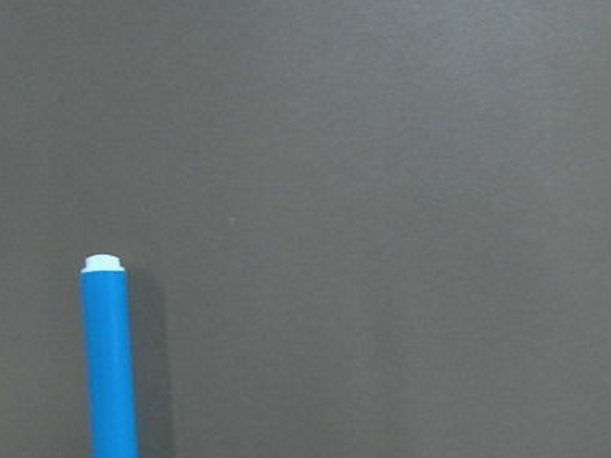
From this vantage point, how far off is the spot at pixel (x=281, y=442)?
The camera is 25.7 cm from the spot at pixel (x=281, y=442).
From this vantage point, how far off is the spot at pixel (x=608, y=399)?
The camera is 25.3 cm from the spot at pixel (x=608, y=399).
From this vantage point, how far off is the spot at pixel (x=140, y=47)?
The camera is 28.2 cm from the spot at pixel (x=140, y=47).
